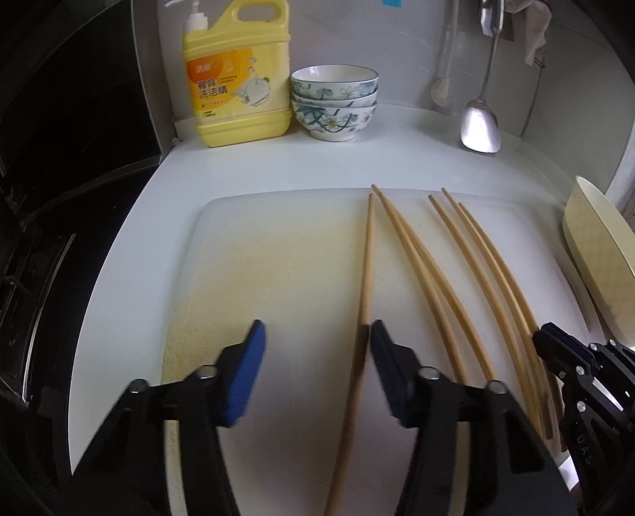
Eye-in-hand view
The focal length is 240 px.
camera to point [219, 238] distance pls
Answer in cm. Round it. 17
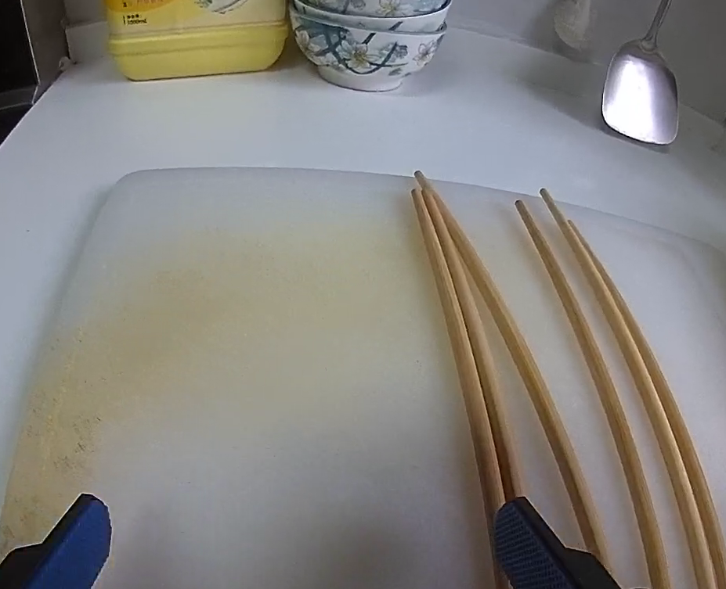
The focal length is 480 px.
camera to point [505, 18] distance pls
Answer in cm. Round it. 39
